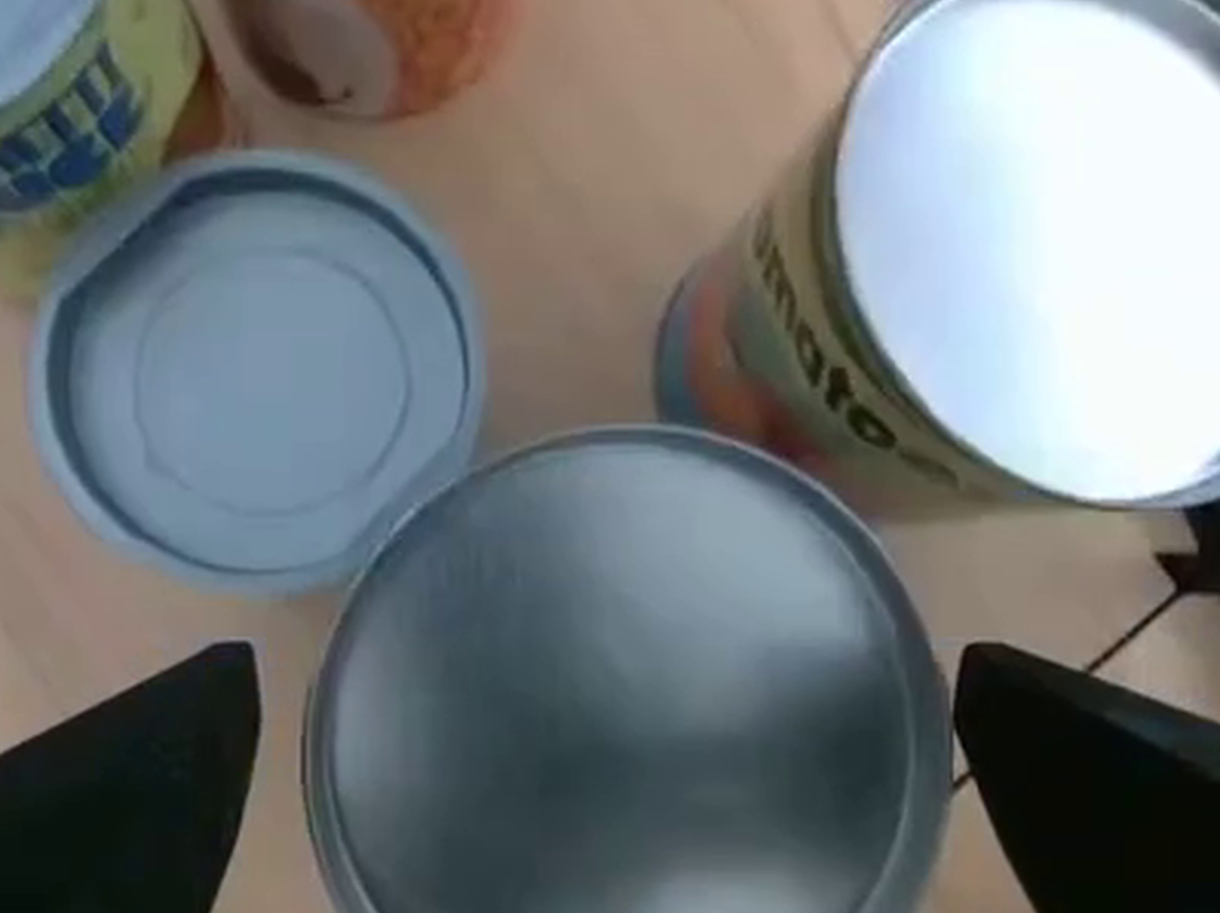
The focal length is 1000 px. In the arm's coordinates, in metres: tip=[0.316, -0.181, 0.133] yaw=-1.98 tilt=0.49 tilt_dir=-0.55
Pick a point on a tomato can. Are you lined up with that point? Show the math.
Tomato can: at (369, 26)
Where the gripper would land: (530, 651)
Offset right in the image ~ -0.038 m
Offset up in the image ~ 0.125 m
Image right, in the arm's axes = (cos(yaw), sin(yaw)) = (cos(-1.98), sin(-1.98)) = (-0.398, -0.917)
Image up, in the arm's axes = (-sin(yaw), cos(yaw)) = (0.917, -0.398)
Move = offset right * image right + offset up * image up = -0.038 * (-0.398, -0.917) + 0.125 * (0.917, -0.398) = (0.130, -0.015) m
Goal = tip + move = (0.316, -0.181) + (0.130, -0.015) = (0.446, -0.196) m
Length of the move = sqrt(0.130**2 + (-0.015)**2) = 0.131 m
Lined up (within 0.02 m)? 0.131 >= 0.02, so no
